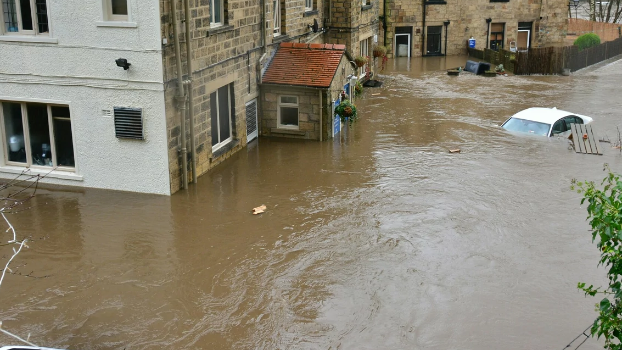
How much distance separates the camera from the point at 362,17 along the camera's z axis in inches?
1140

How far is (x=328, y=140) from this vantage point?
800 inches

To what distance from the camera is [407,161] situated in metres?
18.4

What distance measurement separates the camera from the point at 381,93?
92.6 feet

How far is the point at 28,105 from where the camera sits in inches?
611

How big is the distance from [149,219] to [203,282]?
3.06m

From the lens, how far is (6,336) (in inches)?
384

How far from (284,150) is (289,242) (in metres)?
6.60

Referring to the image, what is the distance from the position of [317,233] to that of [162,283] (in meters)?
3.38

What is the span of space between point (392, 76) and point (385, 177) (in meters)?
17.0

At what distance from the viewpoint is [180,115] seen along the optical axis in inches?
591

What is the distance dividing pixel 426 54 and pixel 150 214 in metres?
28.5

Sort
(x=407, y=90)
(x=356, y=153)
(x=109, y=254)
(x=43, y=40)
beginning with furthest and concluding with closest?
(x=407, y=90)
(x=356, y=153)
(x=43, y=40)
(x=109, y=254)

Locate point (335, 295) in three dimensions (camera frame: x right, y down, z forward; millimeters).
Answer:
(393, 1955, 11026)

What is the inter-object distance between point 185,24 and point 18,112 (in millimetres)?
4499

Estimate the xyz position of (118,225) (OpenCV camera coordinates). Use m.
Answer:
(-3.88, 1.02, 13.71)

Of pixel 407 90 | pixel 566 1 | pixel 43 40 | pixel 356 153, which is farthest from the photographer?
pixel 566 1

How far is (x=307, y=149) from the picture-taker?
1939 centimetres

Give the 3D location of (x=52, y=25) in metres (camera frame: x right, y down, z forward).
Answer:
(-5.54, -3.20, 14.66)

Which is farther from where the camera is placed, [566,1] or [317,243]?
[566,1]

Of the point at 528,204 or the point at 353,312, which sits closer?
the point at 353,312

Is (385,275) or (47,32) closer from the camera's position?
(385,275)

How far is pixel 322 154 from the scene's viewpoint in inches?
744
